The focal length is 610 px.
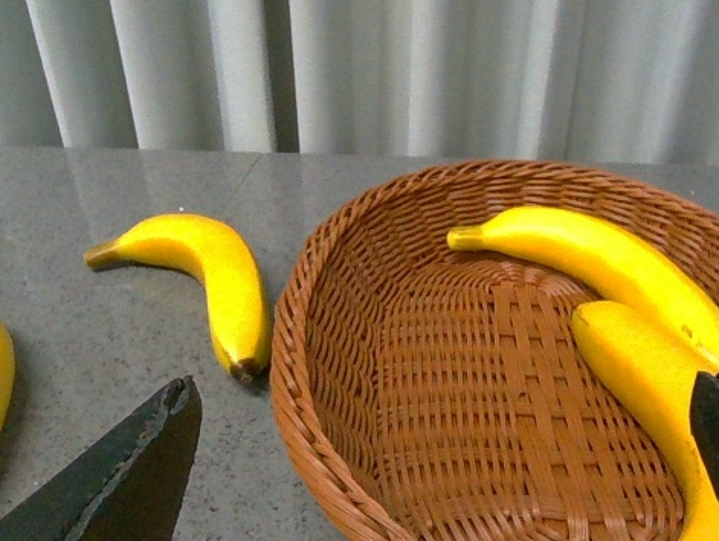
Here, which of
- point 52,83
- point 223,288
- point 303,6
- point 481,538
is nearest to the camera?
point 481,538

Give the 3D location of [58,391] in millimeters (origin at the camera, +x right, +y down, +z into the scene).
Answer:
(-159, 64, 327)

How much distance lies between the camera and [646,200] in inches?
14.90

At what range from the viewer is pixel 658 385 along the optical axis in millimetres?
260

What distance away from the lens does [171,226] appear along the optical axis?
414 mm

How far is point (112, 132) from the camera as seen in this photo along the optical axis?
2.177 ft

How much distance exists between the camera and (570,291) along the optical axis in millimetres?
378

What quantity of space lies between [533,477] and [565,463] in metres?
0.017

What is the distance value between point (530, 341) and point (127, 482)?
29.1cm

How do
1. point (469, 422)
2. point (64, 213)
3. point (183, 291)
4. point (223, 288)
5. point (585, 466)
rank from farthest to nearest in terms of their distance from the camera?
point (64, 213)
point (183, 291)
point (223, 288)
point (469, 422)
point (585, 466)

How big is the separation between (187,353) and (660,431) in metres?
0.247

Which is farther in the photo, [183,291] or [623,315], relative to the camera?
[183,291]

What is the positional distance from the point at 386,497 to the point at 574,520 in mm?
77

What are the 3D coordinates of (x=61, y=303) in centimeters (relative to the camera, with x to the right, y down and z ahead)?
(-19.2, 2.1, 39.7)

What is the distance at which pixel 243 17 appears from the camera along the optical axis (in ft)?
1.882

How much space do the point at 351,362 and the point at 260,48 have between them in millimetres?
391

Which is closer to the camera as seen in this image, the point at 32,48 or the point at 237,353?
the point at 237,353

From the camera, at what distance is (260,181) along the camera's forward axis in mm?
568

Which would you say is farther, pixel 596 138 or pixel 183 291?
pixel 596 138

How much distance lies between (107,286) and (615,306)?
12.62 inches

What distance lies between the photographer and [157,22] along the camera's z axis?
23.53 inches

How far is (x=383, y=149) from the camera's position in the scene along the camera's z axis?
658 millimetres

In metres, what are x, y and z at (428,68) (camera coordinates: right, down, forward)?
(0.068, -0.199, 0.589)
